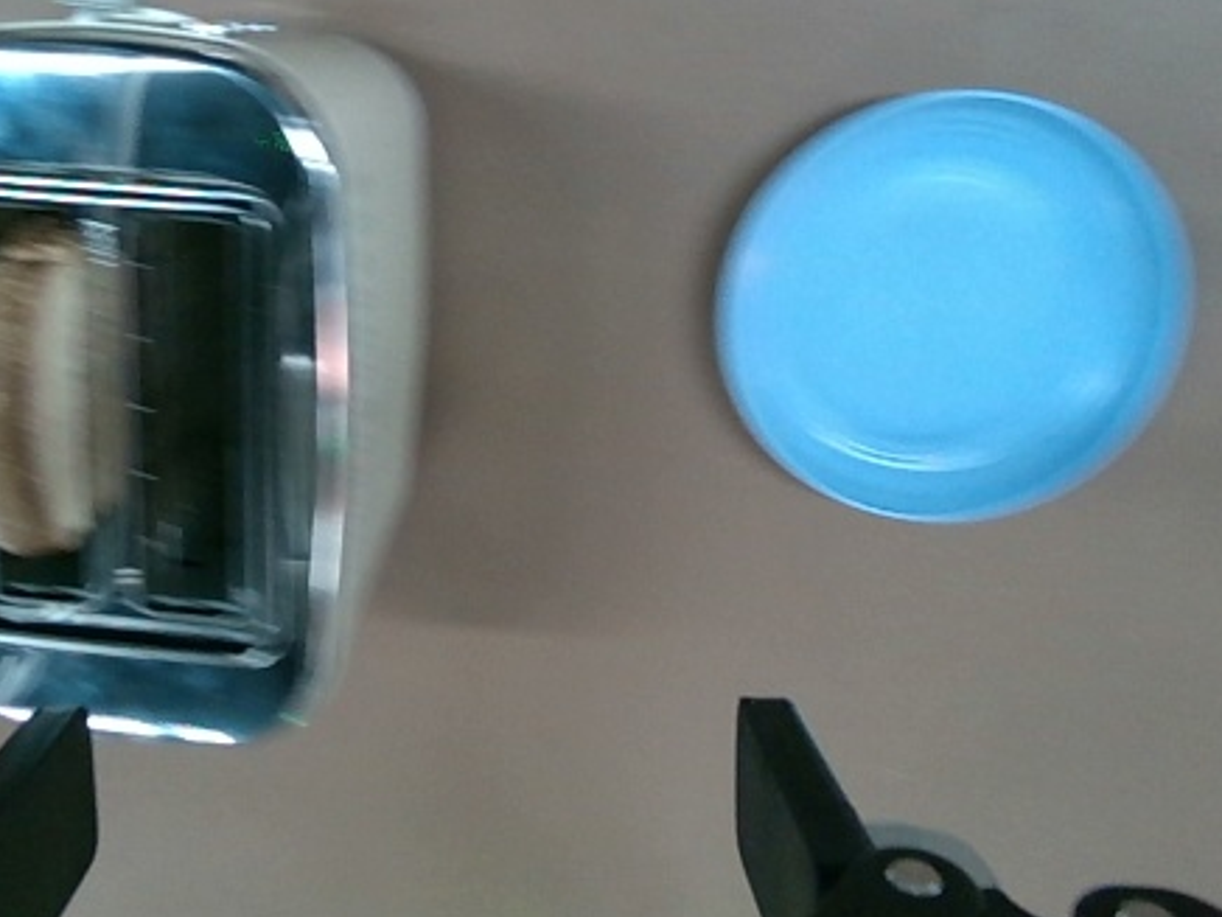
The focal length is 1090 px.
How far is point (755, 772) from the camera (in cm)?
13.8
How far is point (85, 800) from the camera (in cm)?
14.7
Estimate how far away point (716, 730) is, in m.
0.573
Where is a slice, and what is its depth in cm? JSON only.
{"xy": [37, 391], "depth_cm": 31.4}
